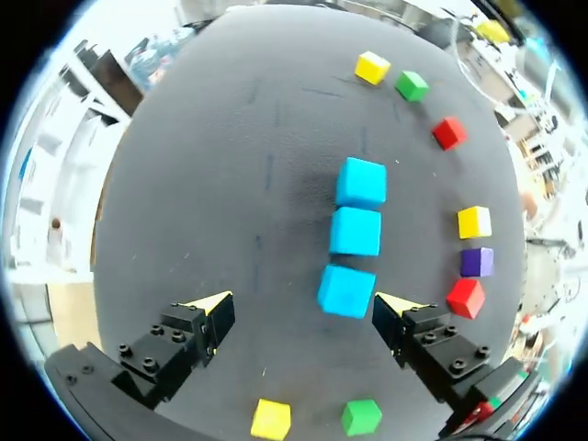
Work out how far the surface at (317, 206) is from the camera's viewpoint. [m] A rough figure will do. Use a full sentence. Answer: The distance between the lens and the surface at (317, 206) is 0.16 meters.
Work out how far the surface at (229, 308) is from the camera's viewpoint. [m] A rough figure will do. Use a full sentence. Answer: The distance between the lens and the surface at (229, 308) is 0.10 meters.
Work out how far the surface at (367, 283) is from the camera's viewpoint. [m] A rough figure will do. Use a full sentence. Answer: The distance between the lens and the surface at (367, 283) is 0.12 meters.
